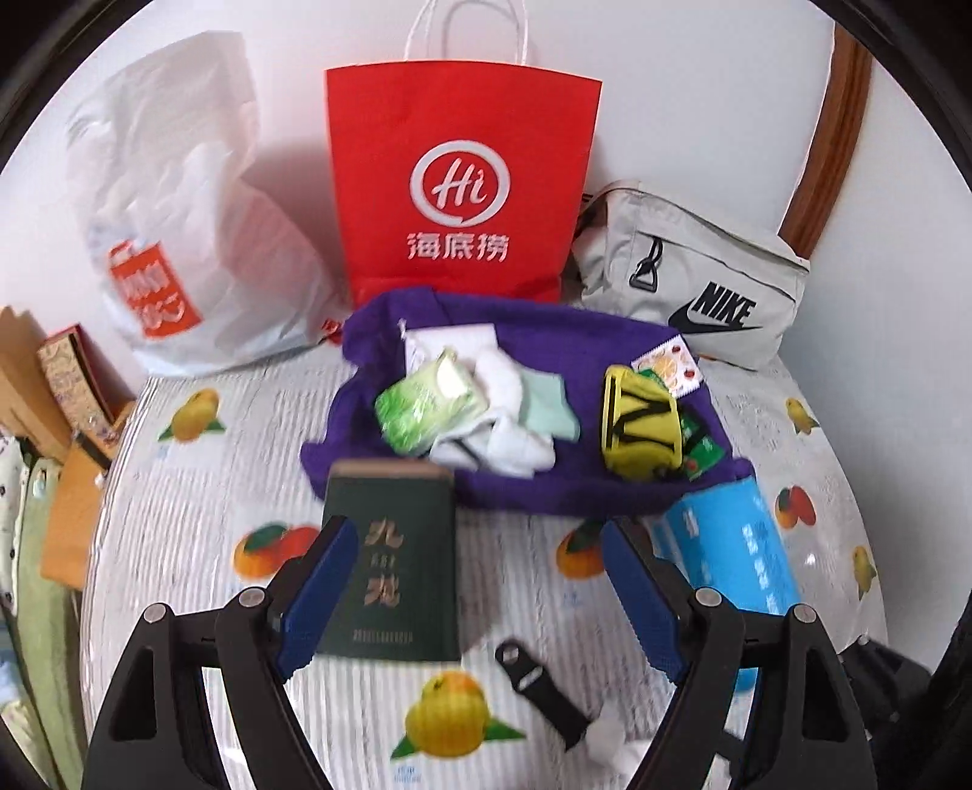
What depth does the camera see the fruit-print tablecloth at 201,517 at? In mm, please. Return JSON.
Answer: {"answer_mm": 239}
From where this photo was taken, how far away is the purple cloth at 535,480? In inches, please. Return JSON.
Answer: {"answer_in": 10.0}
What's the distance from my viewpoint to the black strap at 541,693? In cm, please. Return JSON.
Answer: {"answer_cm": 19.8}
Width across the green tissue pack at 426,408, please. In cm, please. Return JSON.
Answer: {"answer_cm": 8.0}
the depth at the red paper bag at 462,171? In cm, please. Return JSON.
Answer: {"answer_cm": 26.5}
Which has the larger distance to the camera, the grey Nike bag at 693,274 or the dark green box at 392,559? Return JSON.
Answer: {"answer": "grey Nike bag"}
